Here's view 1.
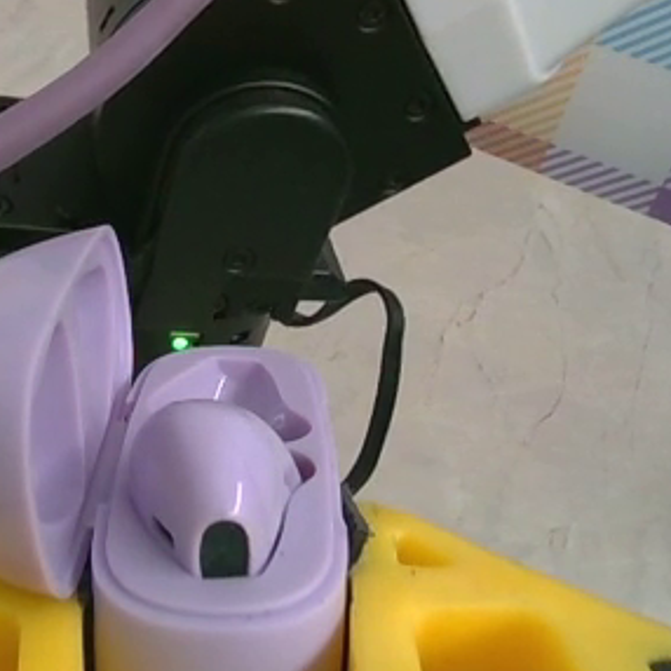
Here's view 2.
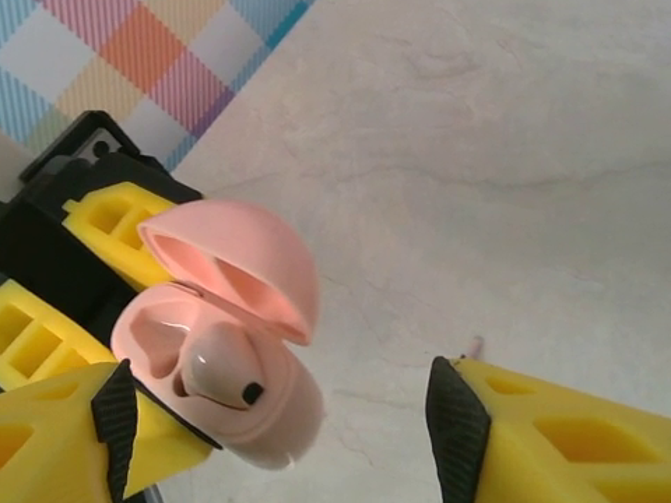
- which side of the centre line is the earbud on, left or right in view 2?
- Left
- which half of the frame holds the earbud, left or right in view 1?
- Left
